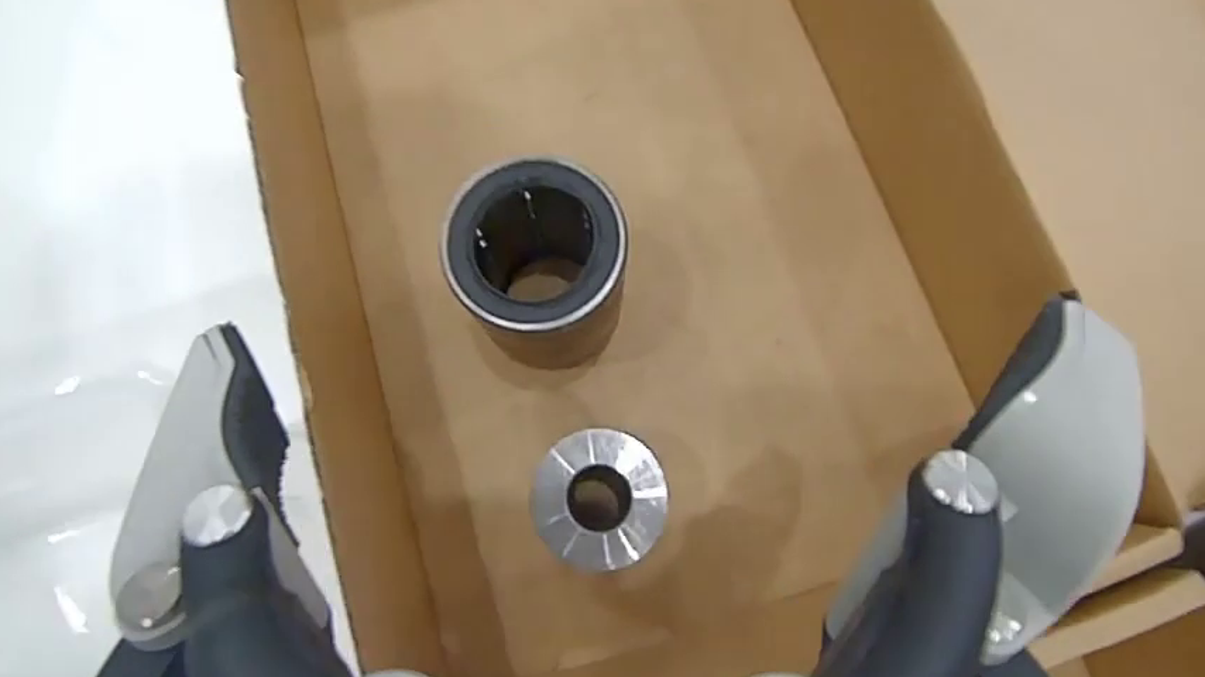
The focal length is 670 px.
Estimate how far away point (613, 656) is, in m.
0.214
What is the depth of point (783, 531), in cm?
22.4
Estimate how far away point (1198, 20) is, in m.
0.269
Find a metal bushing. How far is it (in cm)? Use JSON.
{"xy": [536, 234], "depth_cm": 21.6}
